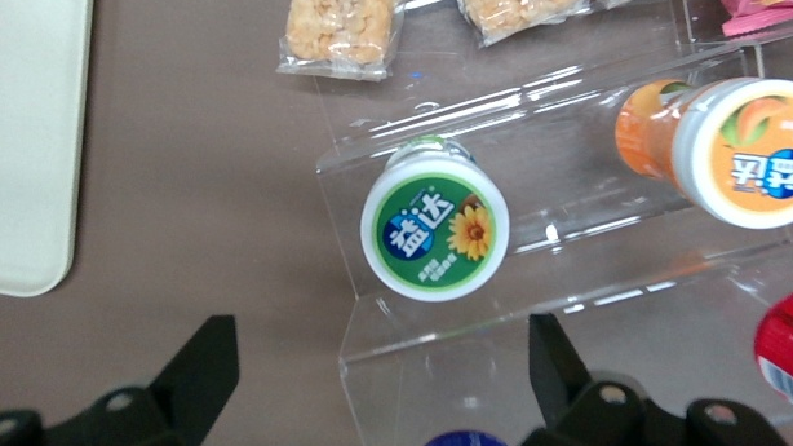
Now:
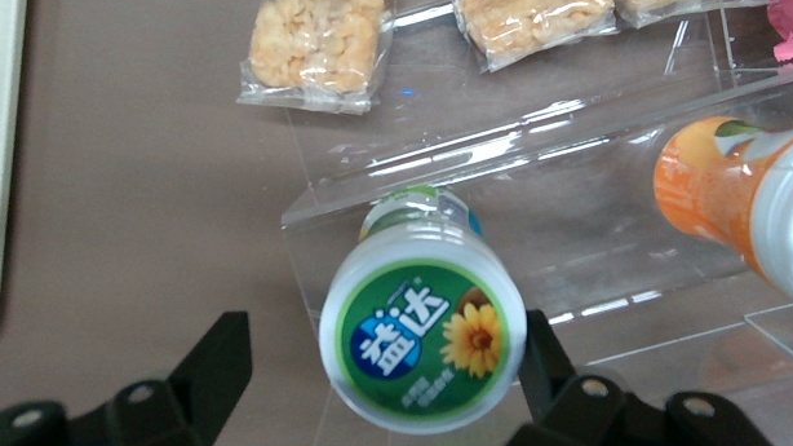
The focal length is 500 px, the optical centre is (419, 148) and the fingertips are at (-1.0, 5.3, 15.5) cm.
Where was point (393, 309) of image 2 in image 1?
[413, 209]
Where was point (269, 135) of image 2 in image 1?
[299, 102]
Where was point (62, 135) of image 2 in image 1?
[124, 105]
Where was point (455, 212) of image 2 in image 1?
[459, 151]
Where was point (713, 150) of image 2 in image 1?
[656, 104]
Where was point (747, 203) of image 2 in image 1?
[670, 138]
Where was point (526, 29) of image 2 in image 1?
[515, 10]
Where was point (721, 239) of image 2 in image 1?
[660, 172]
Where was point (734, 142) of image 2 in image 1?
[671, 97]
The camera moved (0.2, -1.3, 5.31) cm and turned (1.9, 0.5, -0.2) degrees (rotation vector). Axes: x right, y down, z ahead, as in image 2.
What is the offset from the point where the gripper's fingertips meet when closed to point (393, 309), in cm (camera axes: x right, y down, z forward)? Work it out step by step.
Same point in image 1: (413, 209)
Lens distortion: small
Without the rotation = (413, 209) rotated by (-1.9, -0.5, 0.2) degrees = (408, 226)
Disparity in y = 226 - 309 = -83 px
Pixels from centre = 226 - 148 = 78 px
Depth = (focal length × move down - pixels from centre × move ahead) / disparity = (500 × (-1.3) - 78 × 5.31) / (-83) = (-650 - 414.18) / (-83) = -1064.18 / (-83) = 12.8 cm
Right of the camera = (x - centre x) × depth / focal length = (393 - 419) × 12.8 / 500 = -0.7 cm
Down from the camera = (y - centre y) × depth / focal length = (309 - 148) × 12.8 / 500 = 4.1 cm
From the fingertips = (right, down, depth) - fingertips = (-0.7, 4.1, 12.8) - (-1.0, 5.3, 15.5) = (0.3, -1.2, -2.7) cm
If I closed now, would that point be between the fingertips? maybe
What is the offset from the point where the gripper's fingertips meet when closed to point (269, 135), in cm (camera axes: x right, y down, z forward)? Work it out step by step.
Same point in image 1: (299, 102)
Lens distortion: small
Without the rotation = (299, 102) rotated by (-1.9, -0.5, 0.2) degrees = (295, 118)
Disparity in x = 295 - 269 = 26 px
Pixels from centre = 295 - 419 = -124 px
Depth = (focal length × move right - pixels from centre × move ahead) / disparity = (500 × 0.2 - (-124) × 5.31) / 26 = (100 - (-658.44)) / 26 = 758.44 / 26 = 29.2 cm
Right of the camera = (x - centre x) × depth / focal length = (269 - 419) × 29.2 / 500 = -8.8 cm
Down from the camera = (y - centre y) × depth / focal length = (135 - 148) × 29.2 / 500 = -0.8 cm
From the fingertips = (right, down, depth) - fingertips = (-8.8, -0.8, 29.2) - (-1.0, 5.3, 15.5) = (-7.8, -6.1, 13.7) cm
If I closed now, would that point be between the fingertips? no
